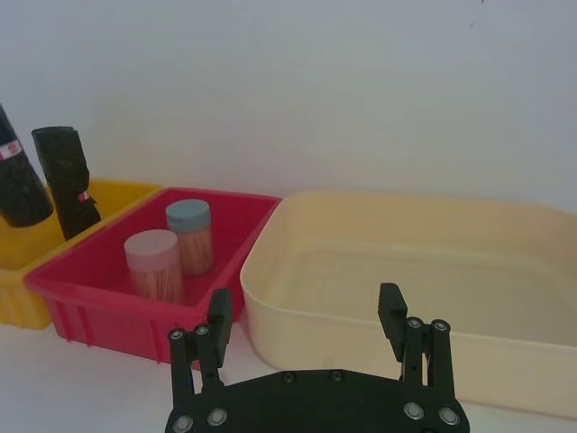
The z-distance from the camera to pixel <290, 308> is 38.1 centimetres.
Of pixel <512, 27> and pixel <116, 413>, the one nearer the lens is pixel <116, 413>.
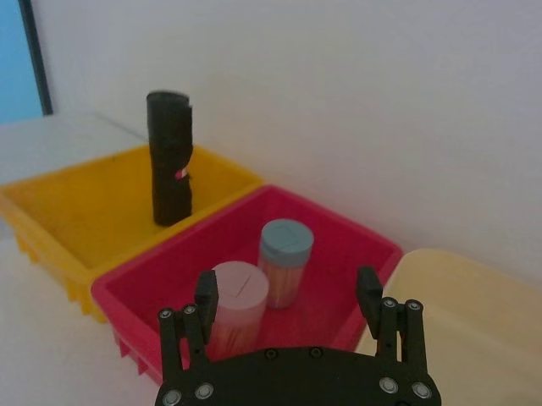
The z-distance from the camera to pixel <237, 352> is 27.0 centimetres.
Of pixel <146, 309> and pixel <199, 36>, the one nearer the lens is pixel <146, 309>.
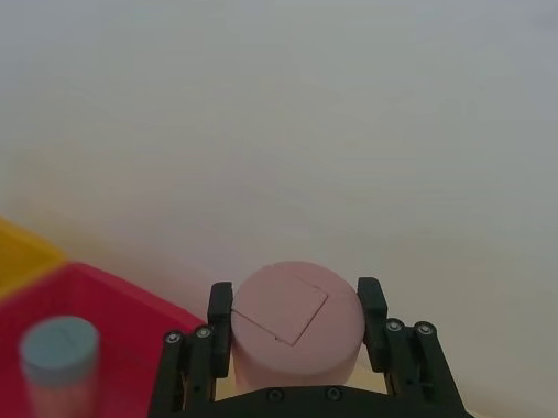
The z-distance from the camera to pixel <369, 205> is 34.8 centimetres.
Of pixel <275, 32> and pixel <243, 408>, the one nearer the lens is pixel <243, 408>.
